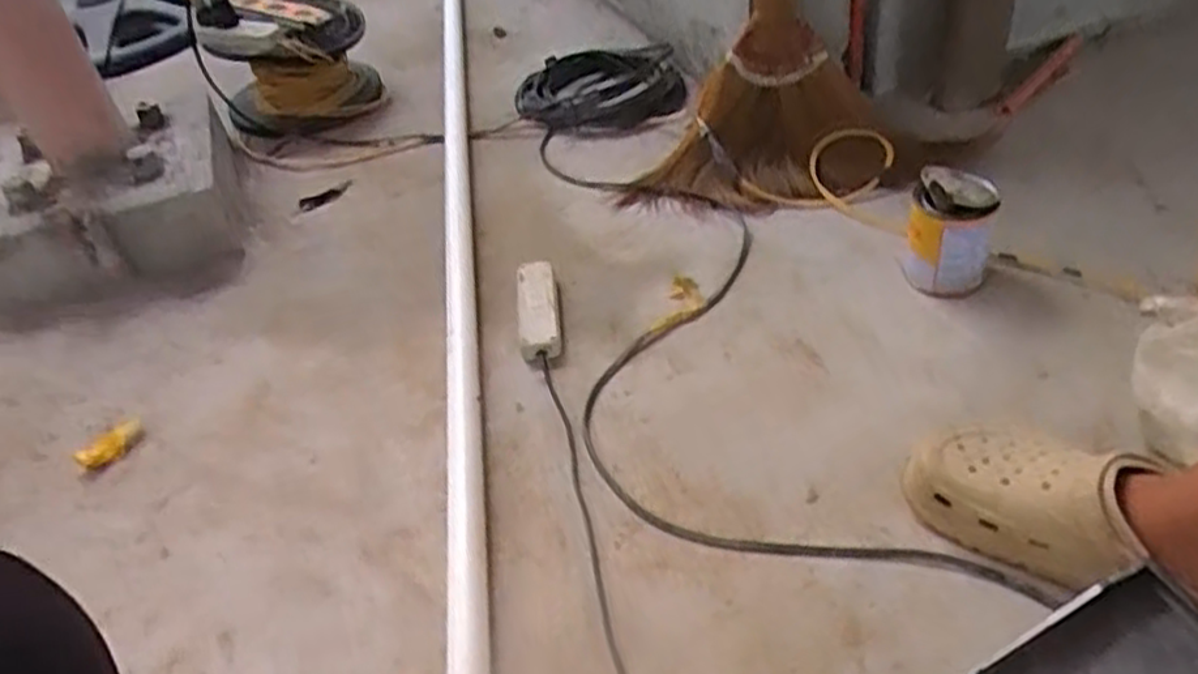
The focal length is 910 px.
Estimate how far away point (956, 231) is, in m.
0.90
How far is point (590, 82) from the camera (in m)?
1.36
